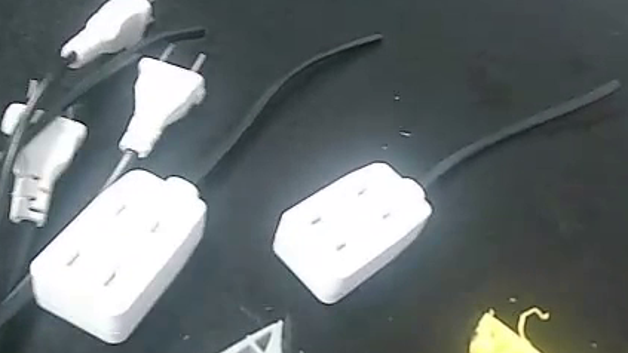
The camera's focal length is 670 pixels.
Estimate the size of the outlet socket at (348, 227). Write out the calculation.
Actual size ≈ 5.5 cm
Opposite edges: (291, 271), (413, 179)
Apparent size = √((413 - 291)² + (271 - 179)²) = 153 px
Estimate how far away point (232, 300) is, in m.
0.215
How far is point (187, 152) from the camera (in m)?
0.243
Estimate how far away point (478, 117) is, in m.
0.293
